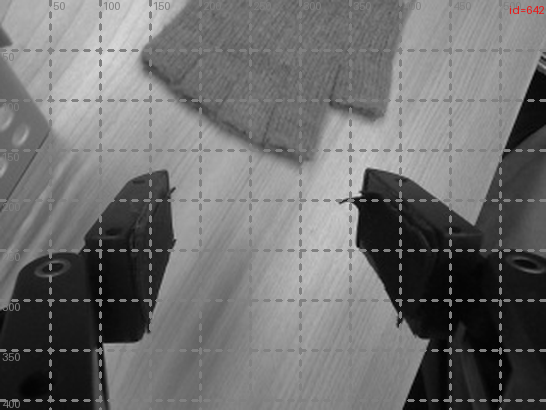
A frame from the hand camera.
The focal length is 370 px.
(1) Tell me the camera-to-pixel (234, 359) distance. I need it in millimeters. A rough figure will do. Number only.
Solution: 156
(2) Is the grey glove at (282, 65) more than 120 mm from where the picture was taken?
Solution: yes
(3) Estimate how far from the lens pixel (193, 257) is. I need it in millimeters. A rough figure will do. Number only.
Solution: 160
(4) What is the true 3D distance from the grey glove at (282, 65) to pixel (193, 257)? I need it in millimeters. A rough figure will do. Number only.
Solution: 105
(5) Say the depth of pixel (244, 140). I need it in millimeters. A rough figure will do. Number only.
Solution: 176
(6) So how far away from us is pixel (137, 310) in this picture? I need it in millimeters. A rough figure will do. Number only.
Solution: 78
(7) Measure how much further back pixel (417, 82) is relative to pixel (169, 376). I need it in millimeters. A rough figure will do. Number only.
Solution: 58
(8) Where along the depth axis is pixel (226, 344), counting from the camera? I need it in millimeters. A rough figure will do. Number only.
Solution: 157
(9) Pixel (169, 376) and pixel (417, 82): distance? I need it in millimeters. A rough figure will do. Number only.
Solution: 191
